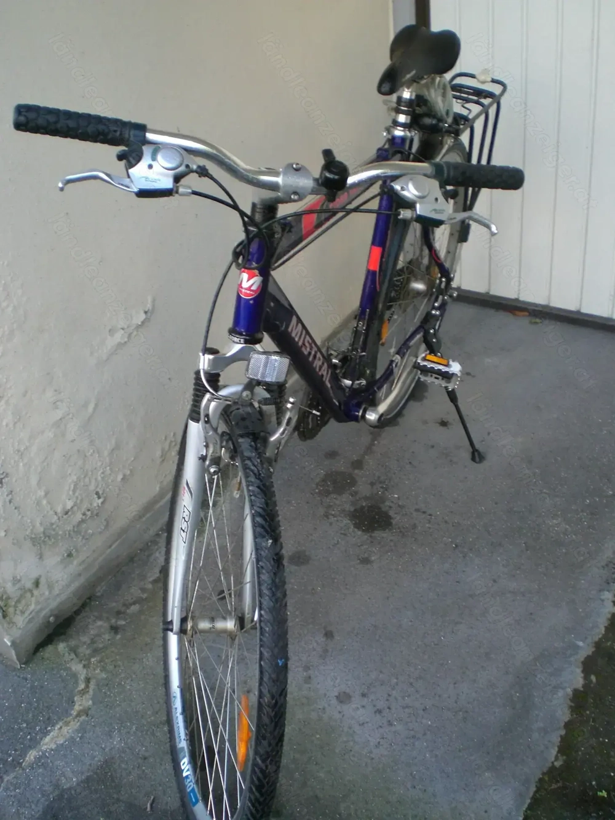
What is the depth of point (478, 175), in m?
1.18
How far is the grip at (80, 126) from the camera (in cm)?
96.0
